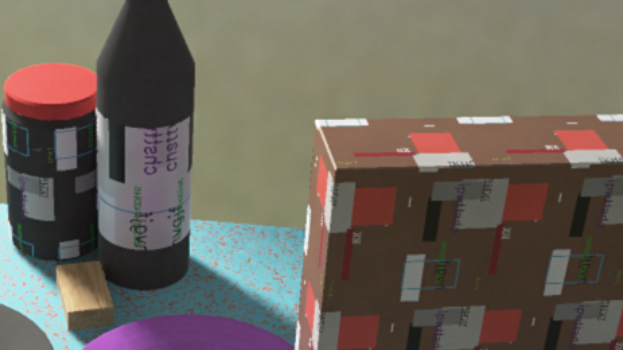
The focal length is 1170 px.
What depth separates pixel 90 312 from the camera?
896mm

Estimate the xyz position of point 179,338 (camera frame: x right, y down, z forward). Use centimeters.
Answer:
(-10.0, 12.3, 88.1)

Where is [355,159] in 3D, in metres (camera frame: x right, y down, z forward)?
(0.022, -0.008, 0.575)

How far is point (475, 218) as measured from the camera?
0.595 m

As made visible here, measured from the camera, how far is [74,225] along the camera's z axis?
37.76 inches

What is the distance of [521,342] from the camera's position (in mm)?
643

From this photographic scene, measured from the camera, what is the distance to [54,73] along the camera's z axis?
950 mm

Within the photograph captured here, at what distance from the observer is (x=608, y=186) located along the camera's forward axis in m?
0.600

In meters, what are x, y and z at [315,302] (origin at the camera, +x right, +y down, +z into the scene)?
(0.002, 0.067, 0.621)

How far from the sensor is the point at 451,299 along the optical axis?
0.619 meters

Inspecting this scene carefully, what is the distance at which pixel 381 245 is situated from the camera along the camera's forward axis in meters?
0.593

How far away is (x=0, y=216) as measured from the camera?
1.030 m
